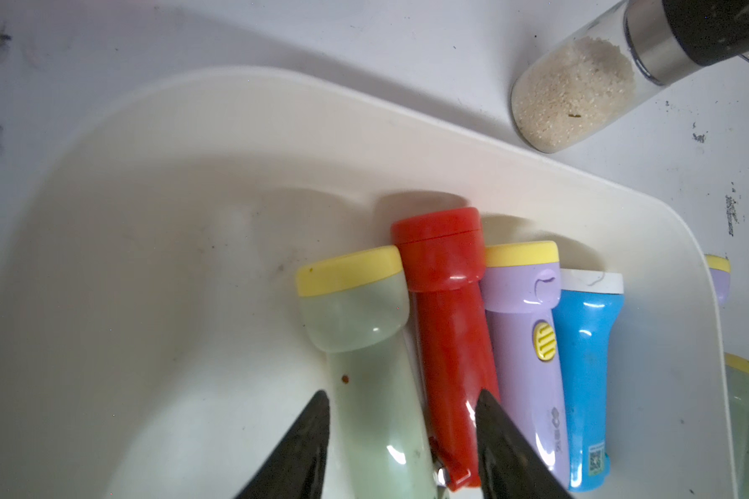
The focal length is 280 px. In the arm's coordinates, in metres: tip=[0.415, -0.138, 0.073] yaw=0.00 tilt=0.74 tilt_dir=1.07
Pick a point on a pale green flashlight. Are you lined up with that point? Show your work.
Pale green flashlight: at (352, 319)
Where the gripper would land, going straight down: (382, 385)
Offset right in the picture ≈ -0.012 m
Offset up in the picture ≈ 0.024 m
Picture right, in the arm's axes = (cos(yaw), sin(yaw)) = (cos(0.00), sin(0.00)) = (1.000, 0.000)
Picture up, in the arm's axes = (-sin(yaw), cos(yaw)) = (0.000, 1.000)
Move = offset right × picture right + offset up × picture up = -0.012 × (1.000, 0.000) + 0.024 × (0.000, 1.000) = (-0.012, 0.024) m
Target = tip + move = (0.415, -0.138) + (-0.012, 0.024) = (0.403, -0.114) m
Distance to move = √((-0.012)² + 0.024²) = 0.027 m
Lined up (within 0.02 m)? 0.027 ≥ 0.02, so no
